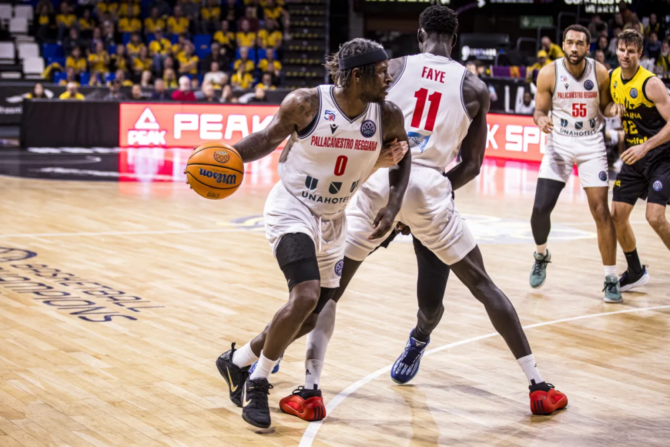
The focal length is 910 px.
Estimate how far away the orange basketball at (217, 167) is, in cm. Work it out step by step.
Edges: (184, 171), (244, 171)
Physical size ≈ 27.7 cm
Apparent size = 244 - 184 = 60 px
Depth = focal length × physical size / apparent size = 910 × 27.7 / 60 = 420.1 cm
